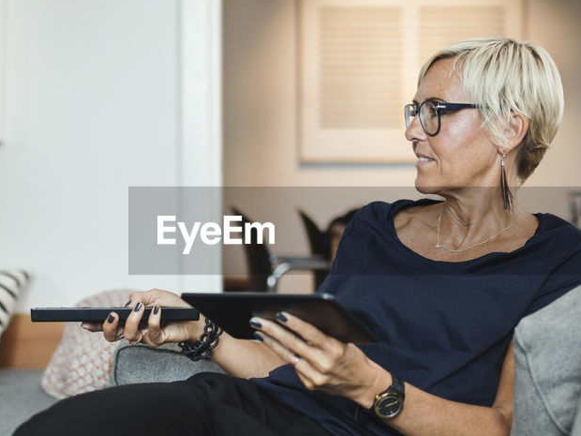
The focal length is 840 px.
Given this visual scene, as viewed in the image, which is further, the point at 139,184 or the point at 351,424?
the point at 139,184

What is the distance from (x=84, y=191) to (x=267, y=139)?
2.28 metres

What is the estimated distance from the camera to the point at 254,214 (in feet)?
15.8

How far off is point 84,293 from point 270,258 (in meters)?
1.26

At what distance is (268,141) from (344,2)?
0.87 meters

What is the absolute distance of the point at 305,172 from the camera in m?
4.73

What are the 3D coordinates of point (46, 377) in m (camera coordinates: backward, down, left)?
(-2.21, 0.42, 0.64)

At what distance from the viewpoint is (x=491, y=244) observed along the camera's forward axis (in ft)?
4.66

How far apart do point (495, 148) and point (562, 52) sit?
3523 mm

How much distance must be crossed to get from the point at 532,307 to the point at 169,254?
146 centimetres

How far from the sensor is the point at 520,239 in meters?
1.41

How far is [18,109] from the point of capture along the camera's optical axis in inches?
102

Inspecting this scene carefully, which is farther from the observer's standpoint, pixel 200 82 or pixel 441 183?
pixel 200 82

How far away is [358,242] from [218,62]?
4.05ft

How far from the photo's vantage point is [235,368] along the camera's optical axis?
4.90 feet

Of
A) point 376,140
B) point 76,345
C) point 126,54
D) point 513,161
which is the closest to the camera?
point 513,161

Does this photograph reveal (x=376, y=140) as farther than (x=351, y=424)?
Yes

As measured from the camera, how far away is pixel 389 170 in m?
4.69

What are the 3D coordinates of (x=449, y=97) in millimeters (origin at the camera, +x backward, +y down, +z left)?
(-1468, -209, -278)

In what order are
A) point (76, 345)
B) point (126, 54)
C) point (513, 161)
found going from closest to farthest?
point (513, 161), point (76, 345), point (126, 54)

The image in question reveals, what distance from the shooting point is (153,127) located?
2.56 meters

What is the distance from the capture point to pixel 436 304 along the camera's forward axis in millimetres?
1328

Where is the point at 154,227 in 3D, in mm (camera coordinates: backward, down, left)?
(-2533, 28, 408)
